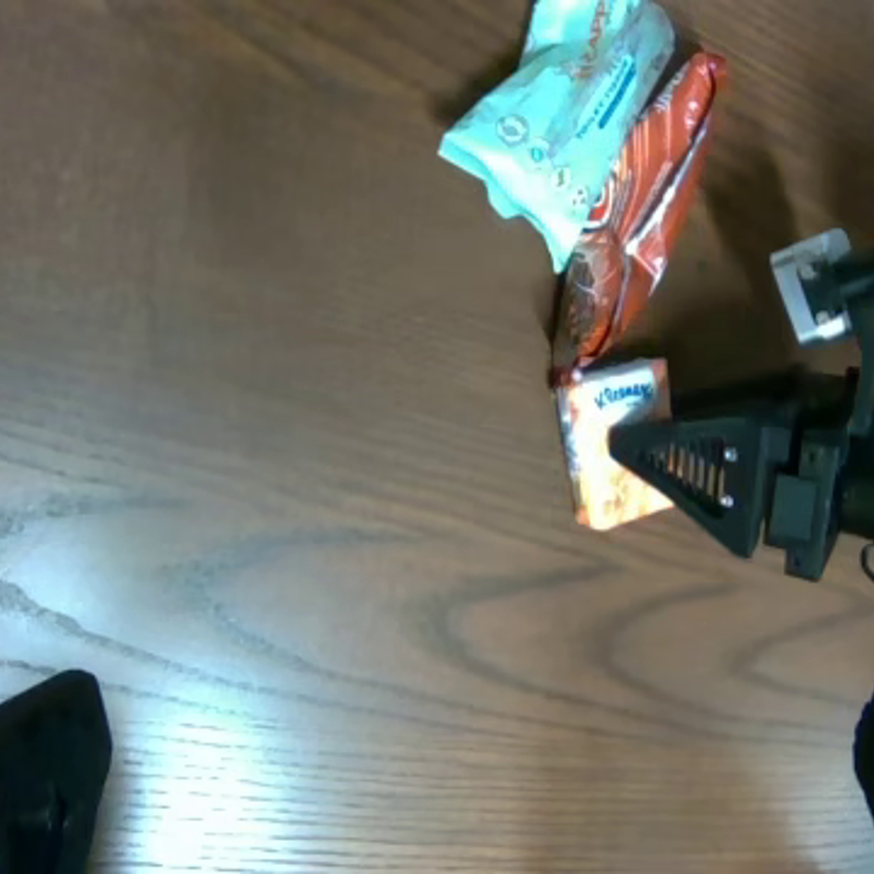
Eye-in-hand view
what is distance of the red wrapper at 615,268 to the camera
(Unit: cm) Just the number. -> 36.3
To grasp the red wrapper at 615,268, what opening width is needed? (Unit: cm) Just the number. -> 3.8
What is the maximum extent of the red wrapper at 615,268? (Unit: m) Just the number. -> 0.160
